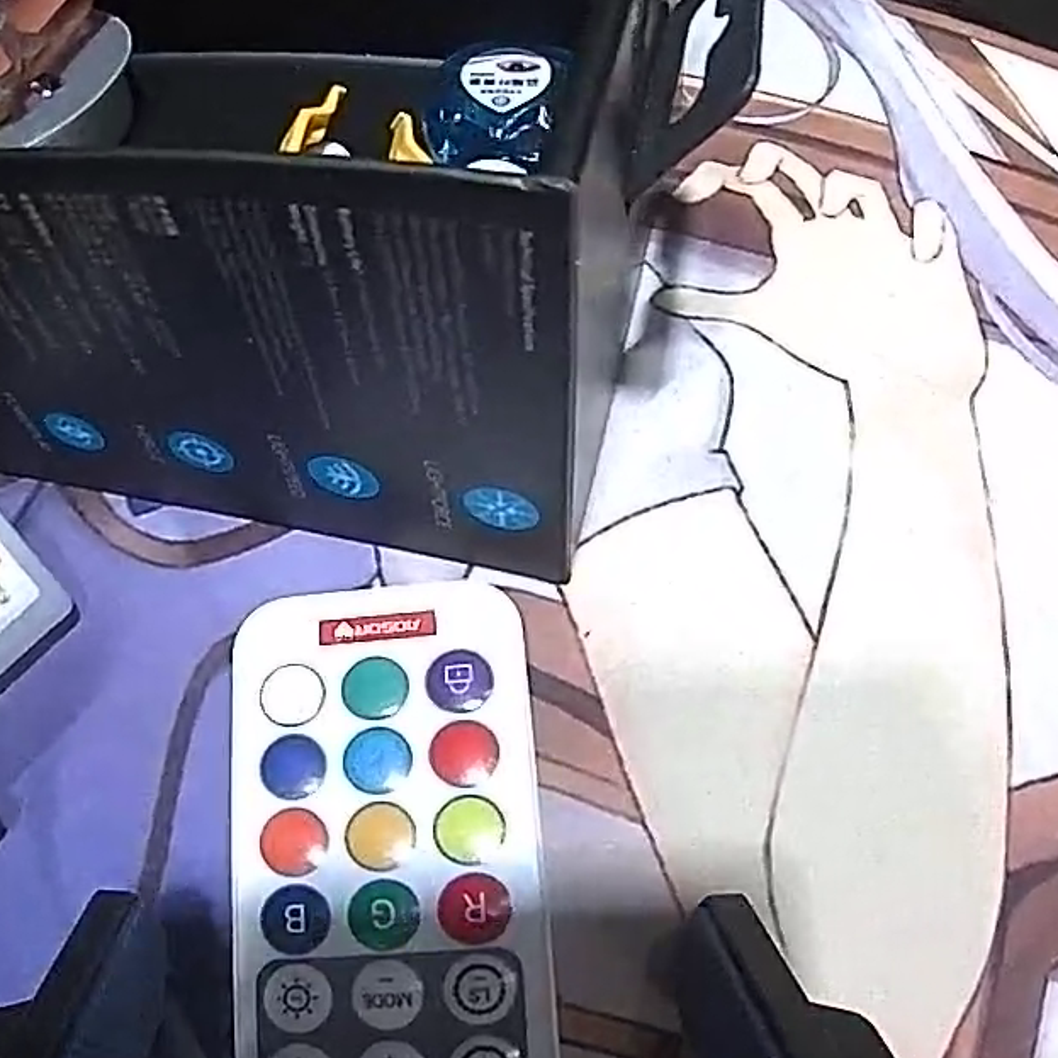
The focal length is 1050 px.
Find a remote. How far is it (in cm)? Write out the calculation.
Position in the image: (394, 1009)
Edges: (234, 923), (544, 906)
Size in the image = sqrt((544 - 234)**2 + (923 - 906)**2) = 310 px
Real size ~ 3.9 cm
Depth = focal length * real size / size in the image = 1050 * 3.9 / 310 = 13.2 cm
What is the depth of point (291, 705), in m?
0.137
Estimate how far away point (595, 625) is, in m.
0.144
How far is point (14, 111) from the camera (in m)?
0.177
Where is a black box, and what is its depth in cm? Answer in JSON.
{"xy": [187, 311], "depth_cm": 11.0}
